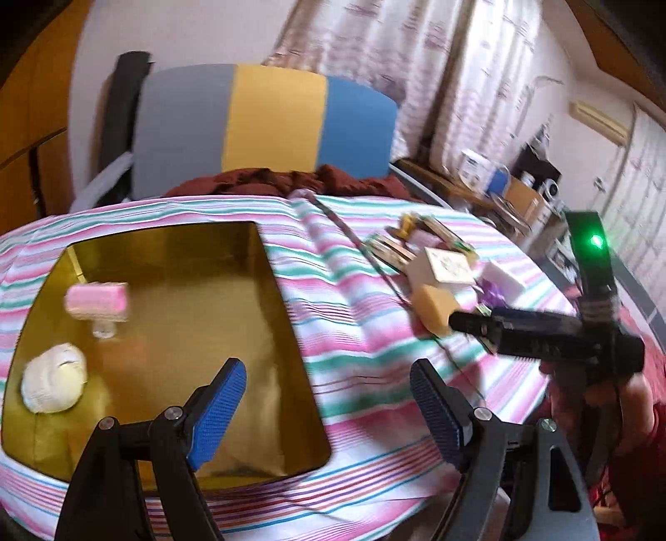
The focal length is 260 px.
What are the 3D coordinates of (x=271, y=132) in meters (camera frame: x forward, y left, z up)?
(0.826, 0.214, 0.600)

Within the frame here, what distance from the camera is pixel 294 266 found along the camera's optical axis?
0.327m

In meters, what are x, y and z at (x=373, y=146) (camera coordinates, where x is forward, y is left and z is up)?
(1.019, -0.209, 0.654)

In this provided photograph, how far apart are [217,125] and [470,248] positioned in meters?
0.910

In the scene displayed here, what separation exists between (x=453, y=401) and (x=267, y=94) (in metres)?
1.055

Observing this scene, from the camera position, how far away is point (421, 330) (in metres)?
0.294

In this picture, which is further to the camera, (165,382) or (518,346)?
(165,382)

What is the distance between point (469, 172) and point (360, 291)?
120.4 centimetres

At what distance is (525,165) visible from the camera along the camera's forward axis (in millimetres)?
1673

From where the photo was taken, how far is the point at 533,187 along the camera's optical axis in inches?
67.50

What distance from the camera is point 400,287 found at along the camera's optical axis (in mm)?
355

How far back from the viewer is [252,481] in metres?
0.139

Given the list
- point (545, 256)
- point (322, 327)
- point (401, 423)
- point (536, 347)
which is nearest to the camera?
point (536, 347)

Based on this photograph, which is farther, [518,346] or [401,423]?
[401,423]

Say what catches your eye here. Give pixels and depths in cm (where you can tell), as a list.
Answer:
- gold tray [187,333]: 22.3 cm
- dark red cloth [291,178]: 88.4 cm
- thin cord [354,246]

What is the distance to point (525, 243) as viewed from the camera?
6.016 feet

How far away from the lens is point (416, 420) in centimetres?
20.7

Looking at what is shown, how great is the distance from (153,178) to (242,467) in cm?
101.0
